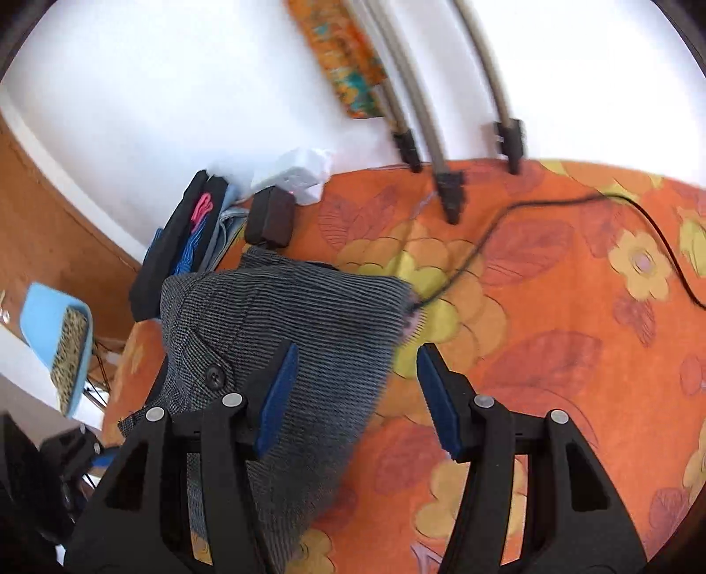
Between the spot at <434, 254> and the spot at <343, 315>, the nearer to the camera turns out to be the spot at <343, 315>.
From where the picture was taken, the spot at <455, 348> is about 162 mm away.
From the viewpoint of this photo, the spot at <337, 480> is 124 mm away.
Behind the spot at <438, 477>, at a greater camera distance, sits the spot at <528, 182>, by 79 mm.
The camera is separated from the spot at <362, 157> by 305 mm.
